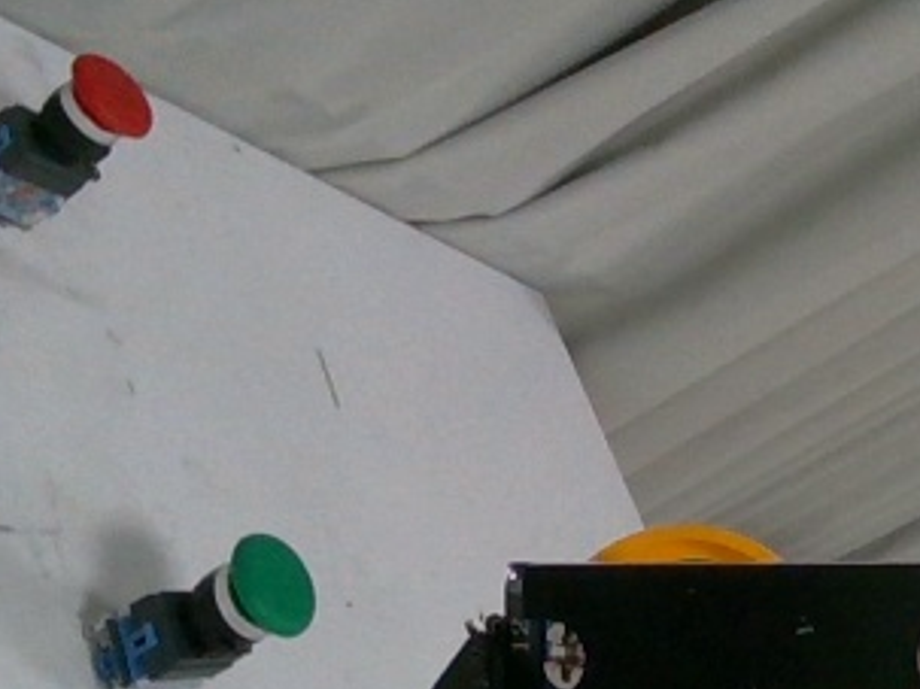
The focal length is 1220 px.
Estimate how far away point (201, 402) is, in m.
0.552
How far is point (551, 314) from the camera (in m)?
1.076
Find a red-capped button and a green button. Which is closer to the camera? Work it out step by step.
Red-capped button: pixel (107, 92), depth ≈ 47.2 cm
Green button: pixel (271, 581), depth ≈ 40.8 cm
Comparison: 40.8 < 47.2
Answer: green button
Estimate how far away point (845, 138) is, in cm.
92.3
